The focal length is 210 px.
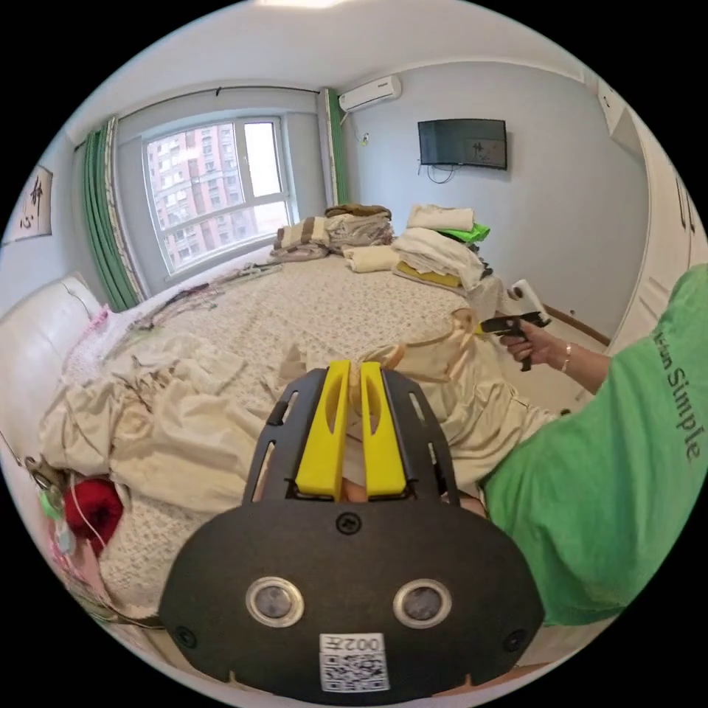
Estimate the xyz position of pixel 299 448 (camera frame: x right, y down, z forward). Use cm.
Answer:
(-2.2, 3.2, 7.1)

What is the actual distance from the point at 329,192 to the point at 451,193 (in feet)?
5.549

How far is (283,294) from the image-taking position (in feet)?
2.736

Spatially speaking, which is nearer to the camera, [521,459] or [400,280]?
[521,459]

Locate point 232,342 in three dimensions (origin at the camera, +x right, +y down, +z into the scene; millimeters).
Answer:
(-398, -61, 591)

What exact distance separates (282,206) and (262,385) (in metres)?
3.087

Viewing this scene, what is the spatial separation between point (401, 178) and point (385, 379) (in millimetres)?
3083

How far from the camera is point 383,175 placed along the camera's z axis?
2.108 meters

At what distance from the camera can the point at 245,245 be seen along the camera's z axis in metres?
2.123

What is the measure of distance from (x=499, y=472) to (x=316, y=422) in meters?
0.381

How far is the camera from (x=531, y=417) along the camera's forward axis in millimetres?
336

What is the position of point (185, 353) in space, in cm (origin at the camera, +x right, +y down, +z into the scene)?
(-49.4, -2.3, 47.6)

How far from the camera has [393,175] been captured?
2045 millimetres

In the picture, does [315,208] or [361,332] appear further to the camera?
[315,208]

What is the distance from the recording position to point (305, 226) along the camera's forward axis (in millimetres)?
1140

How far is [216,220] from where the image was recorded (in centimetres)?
183.9

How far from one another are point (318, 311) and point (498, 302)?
3.461 feet

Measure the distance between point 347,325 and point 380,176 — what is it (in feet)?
9.436

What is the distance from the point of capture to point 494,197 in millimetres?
1499

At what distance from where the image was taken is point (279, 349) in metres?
0.537

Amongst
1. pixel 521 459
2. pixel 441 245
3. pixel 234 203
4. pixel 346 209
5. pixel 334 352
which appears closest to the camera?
pixel 521 459

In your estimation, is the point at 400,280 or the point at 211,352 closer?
the point at 211,352

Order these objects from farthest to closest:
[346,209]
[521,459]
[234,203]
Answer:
[234,203] > [346,209] > [521,459]
